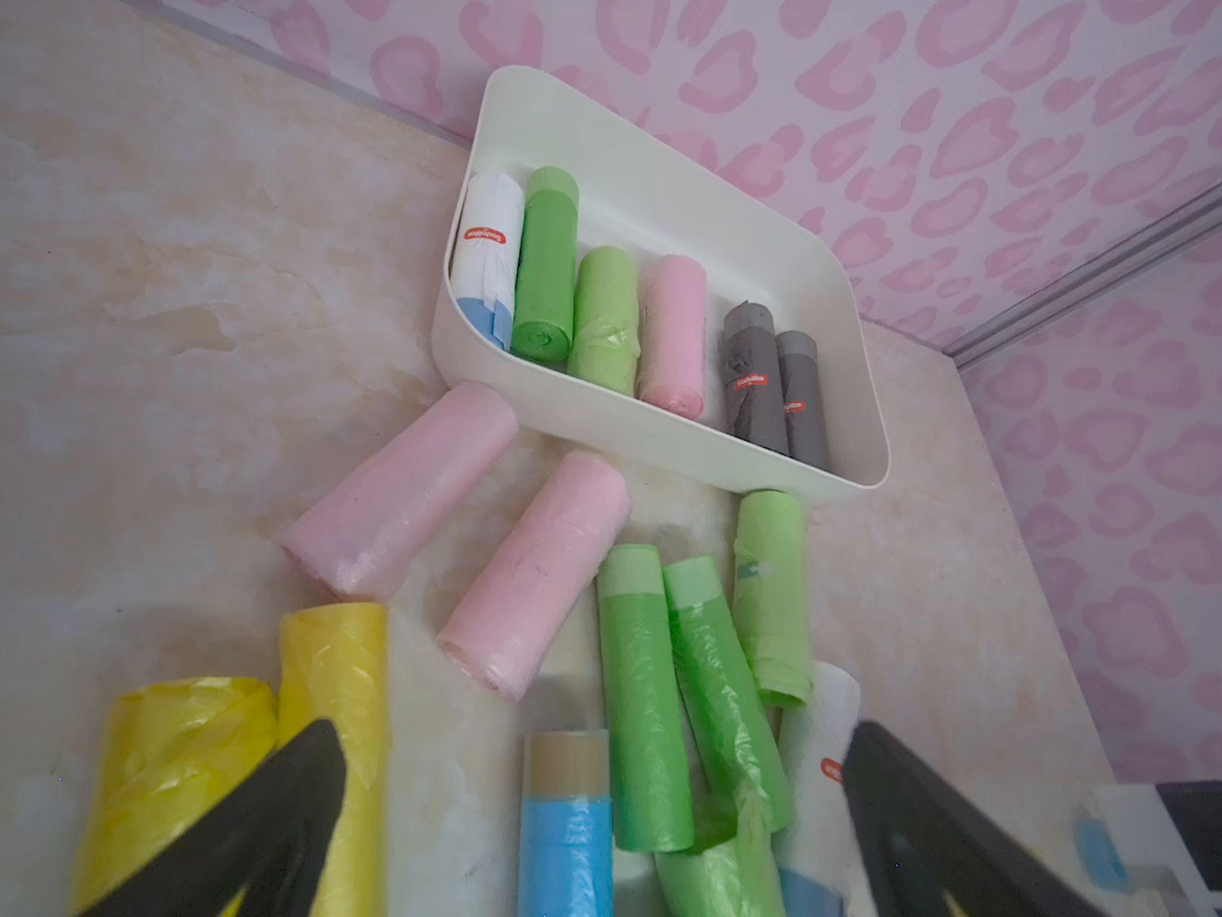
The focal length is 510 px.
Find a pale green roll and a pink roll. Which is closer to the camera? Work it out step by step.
Pale green roll: pixel (606, 303), depth: about 36.5 cm
Pink roll: pixel (499, 632), depth: about 24.6 cm
Depths: 24.6 < 36.5
Answer: pink roll
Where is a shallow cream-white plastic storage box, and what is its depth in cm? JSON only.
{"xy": [657, 208], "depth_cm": 46.5}
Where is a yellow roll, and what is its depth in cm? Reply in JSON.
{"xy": [336, 638], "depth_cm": 21.4}
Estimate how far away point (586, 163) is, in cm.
43.0
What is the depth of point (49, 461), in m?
0.229
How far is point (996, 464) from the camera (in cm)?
71.0
